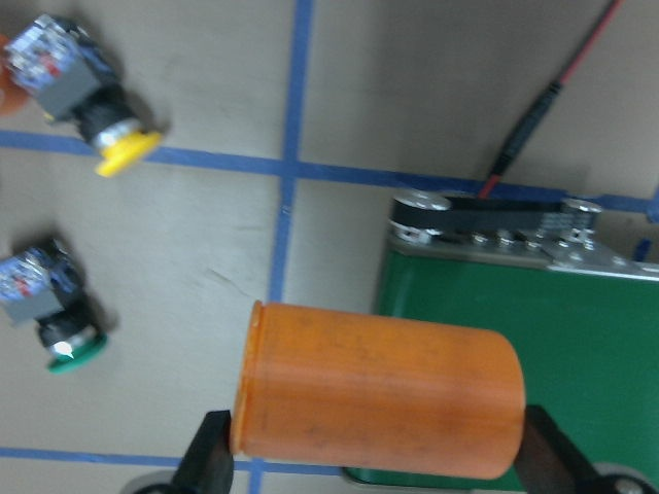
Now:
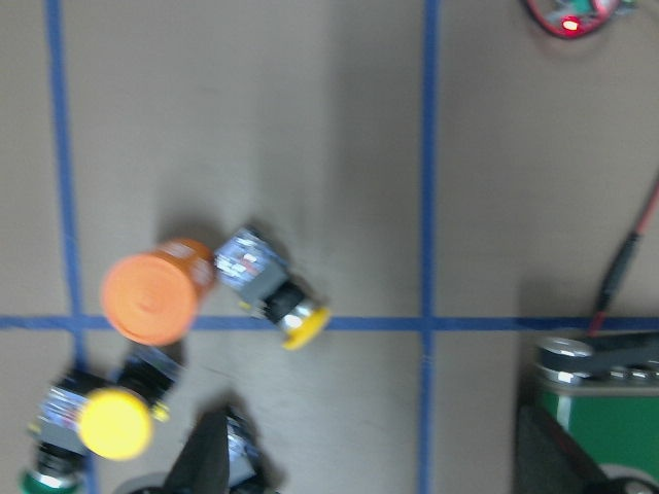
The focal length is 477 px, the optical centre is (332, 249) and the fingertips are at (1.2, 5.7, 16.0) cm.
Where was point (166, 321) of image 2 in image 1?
out of view
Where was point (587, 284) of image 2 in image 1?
[489, 142]
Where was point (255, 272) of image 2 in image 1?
[59, 74]
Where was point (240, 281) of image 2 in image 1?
[39, 84]
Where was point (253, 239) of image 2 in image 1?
[60, 32]
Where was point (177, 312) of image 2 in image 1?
out of view
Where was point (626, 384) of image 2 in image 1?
[484, 250]
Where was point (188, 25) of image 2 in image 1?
out of view
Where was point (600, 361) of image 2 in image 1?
[457, 219]
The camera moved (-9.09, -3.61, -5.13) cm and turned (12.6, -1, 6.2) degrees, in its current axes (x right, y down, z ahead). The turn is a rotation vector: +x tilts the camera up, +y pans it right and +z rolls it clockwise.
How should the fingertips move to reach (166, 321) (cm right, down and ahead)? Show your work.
Same point in image 1: out of view, so can't triangulate
Depth by eye: about 25.0 cm
Right of the camera = (x - centre x) * depth / focal length = (166 - 332) * 25.0 / 477 = -8.7 cm
Down from the camera = (y - centre y) * depth / focal length = (321 - 249) * 25.0 / 477 = 3.8 cm
From the fingertips = (right, down, depth) - fingertips = (-8.7, 3.8, 25.0) - (1.2, 5.7, 16.0) = (-9.9, -1.9, 9.0) cm
Would closing now pinch that exact spot? no
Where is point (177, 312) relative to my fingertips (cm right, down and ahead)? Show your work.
Same point in image 1: out of view, so can't triangulate
Depth by eye: about 25.0 cm
Right of the camera = (x - centre x) * depth / focal length = (177 - 332) * 25.0 / 477 = -8.1 cm
Down from the camera = (y - centre y) * depth / focal length = (312 - 249) * 25.0 / 477 = 3.3 cm
From the fingertips = (right, down, depth) - fingertips = (-8.1, 3.3, 25.0) - (1.2, 5.7, 16.0) = (-9.3, -2.4, 9.0) cm
Would closing now pinch that exact spot? no
